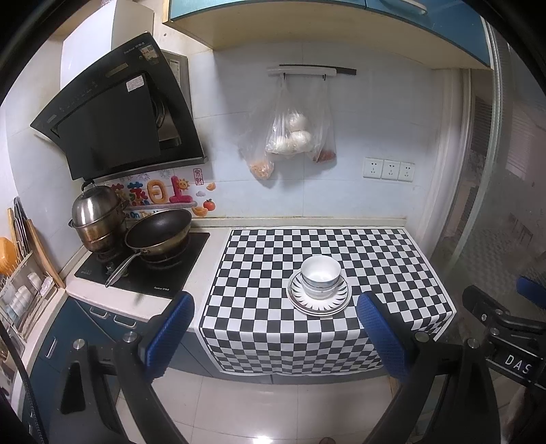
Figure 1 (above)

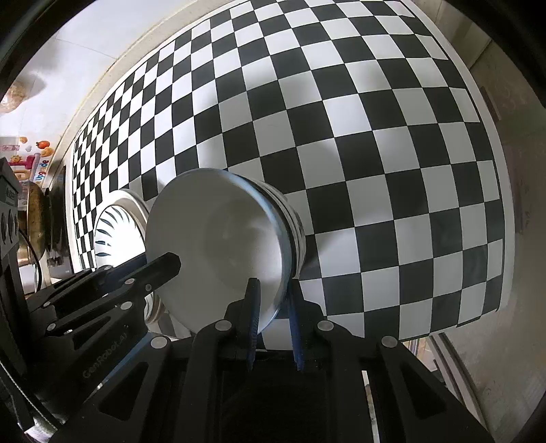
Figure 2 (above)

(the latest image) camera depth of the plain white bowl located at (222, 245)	7 in.
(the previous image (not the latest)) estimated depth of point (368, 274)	27 in.
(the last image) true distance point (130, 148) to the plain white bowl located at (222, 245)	10 in.
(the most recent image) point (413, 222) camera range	6 in.
